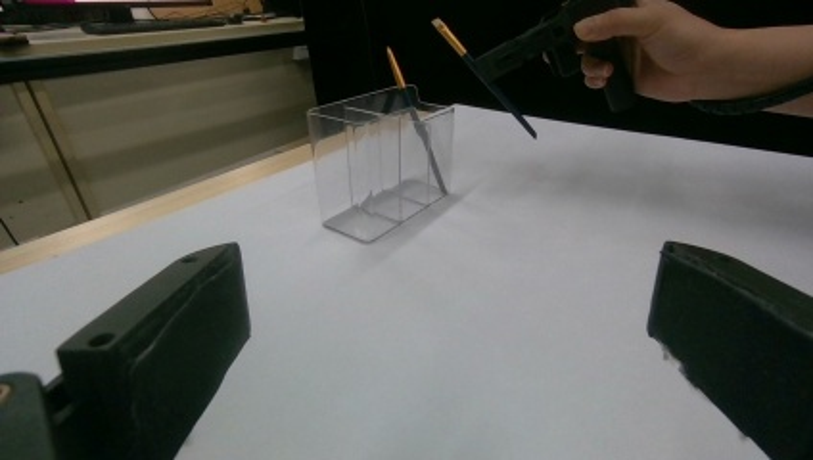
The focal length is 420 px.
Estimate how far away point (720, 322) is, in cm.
7.6
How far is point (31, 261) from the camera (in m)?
0.36
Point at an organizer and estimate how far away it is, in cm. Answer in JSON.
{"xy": [384, 163], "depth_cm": 32.0}
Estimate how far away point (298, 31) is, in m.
1.35
